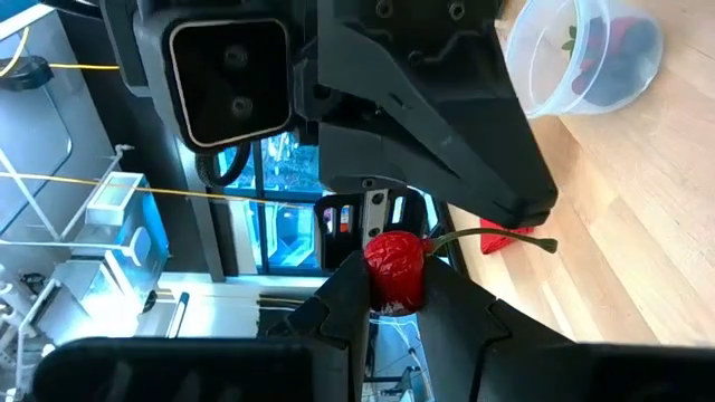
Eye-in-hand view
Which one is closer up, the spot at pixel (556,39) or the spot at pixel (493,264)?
The spot at pixel (556,39)
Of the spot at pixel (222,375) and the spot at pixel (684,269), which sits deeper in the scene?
The spot at pixel (684,269)
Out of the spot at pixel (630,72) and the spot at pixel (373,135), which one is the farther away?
The spot at pixel (630,72)
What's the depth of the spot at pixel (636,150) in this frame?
29.9 cm
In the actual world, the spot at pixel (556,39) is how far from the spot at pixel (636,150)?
13.7 cm
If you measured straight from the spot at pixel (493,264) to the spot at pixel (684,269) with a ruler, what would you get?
26.9 cm
